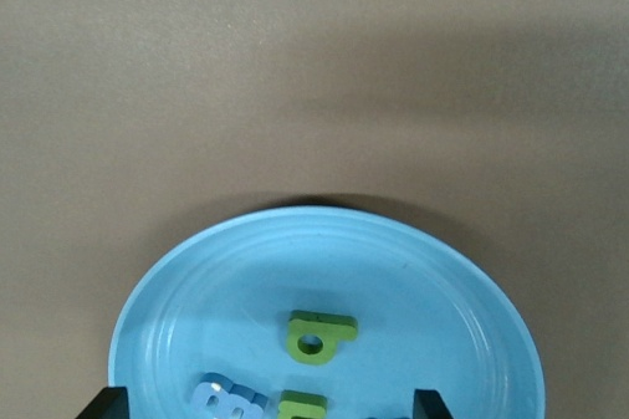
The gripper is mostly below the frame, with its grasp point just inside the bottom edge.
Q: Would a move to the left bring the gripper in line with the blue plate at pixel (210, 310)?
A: yes
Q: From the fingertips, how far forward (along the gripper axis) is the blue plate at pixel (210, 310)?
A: 7.3 cm
